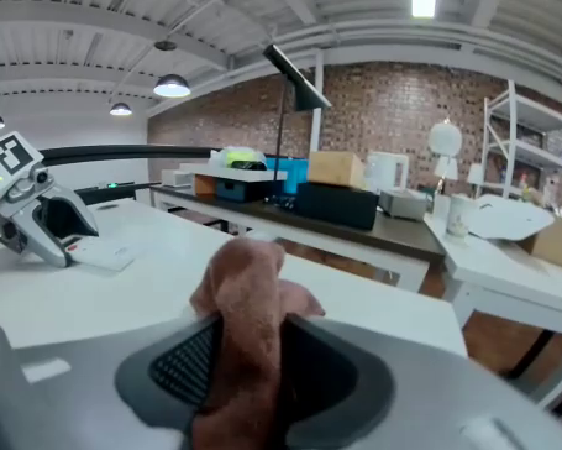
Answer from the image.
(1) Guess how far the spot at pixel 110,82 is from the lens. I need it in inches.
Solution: 91.2 inches, roughly.
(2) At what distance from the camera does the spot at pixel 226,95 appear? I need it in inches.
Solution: It's 122.9 inches away.
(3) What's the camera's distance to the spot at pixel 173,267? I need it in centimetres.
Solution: Its depth is about 18.9 centimetres.
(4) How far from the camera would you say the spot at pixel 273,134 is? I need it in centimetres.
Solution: Maybe 285.6 centimetres.
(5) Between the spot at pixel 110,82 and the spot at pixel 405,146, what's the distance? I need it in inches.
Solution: About 212.9 inches.
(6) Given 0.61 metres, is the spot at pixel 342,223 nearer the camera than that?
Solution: Yes
